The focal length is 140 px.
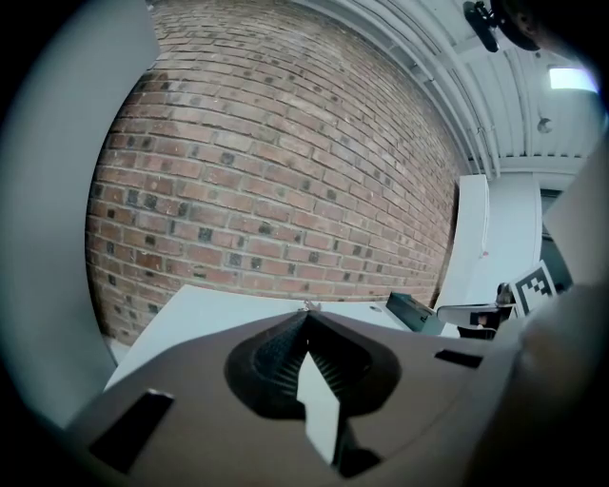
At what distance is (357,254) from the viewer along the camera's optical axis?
597 millimetres

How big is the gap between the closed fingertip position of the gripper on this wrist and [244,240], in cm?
37.5

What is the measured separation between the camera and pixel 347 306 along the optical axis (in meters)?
0.558

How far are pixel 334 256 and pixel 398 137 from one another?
74.4 centimetres

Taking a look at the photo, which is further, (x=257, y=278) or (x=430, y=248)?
(x=430, y=248)

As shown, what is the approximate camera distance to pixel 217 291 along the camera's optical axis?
16.04 inches

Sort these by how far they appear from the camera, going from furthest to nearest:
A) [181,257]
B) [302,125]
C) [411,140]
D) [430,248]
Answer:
[430,248]
[411,140]
[302,125]
[181,257]

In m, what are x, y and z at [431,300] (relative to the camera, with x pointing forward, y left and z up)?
(1.063, -1.209, -0.546)

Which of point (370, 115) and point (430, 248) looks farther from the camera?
point (430, 248)

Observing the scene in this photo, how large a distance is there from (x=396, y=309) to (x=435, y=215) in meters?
0.810

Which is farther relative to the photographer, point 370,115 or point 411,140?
point 411,140

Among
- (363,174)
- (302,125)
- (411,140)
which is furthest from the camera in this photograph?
(411,140)

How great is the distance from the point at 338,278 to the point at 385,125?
31.58 inches

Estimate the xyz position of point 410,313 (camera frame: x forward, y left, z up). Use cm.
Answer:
(45.8, -41.3, -27.6)

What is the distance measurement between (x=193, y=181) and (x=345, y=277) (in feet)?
2.125

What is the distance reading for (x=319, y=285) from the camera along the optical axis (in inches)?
21.61

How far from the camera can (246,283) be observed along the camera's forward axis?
1.461 ft

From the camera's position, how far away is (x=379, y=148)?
0.558 metres

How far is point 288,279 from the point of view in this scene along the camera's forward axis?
497mm

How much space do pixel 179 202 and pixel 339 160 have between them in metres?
0.558

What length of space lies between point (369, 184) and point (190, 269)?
741 millimetres

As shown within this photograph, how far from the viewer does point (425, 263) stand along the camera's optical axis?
87.6 centimetres

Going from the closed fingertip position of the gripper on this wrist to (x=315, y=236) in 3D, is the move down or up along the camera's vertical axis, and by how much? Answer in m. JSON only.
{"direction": "up", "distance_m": 0.078}

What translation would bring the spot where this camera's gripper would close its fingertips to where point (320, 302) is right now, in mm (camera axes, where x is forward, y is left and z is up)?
(430, -51, -182)

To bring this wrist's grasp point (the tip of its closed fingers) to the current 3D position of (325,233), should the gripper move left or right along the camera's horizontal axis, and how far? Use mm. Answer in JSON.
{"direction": "right", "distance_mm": 67}

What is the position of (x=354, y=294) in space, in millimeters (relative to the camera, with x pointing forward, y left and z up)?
(630, -229, -239)

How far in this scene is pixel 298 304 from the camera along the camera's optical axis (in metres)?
0.486
